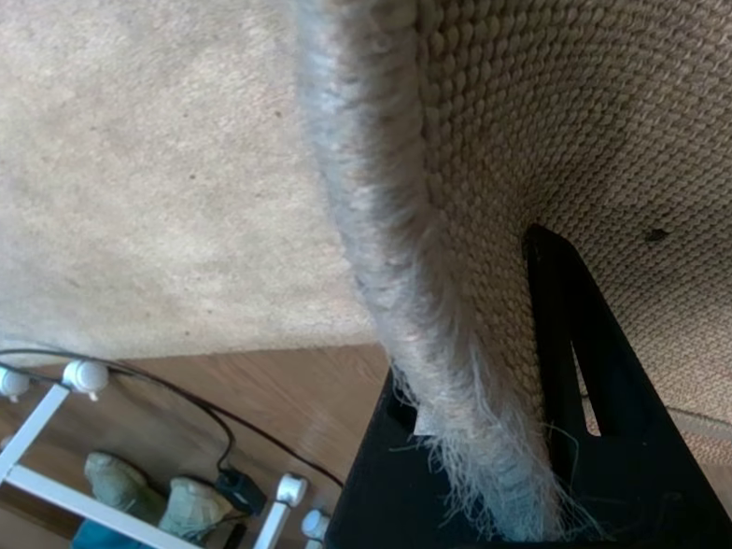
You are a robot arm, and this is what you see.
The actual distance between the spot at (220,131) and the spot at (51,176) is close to 196 millimetres.
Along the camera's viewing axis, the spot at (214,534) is 1160 millimetres out.
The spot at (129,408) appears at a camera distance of 962 millimetres.
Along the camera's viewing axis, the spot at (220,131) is 415 millimetres out.
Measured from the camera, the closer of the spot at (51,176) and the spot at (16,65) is the spot at (16,65).
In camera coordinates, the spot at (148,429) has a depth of 1011 millimetres.
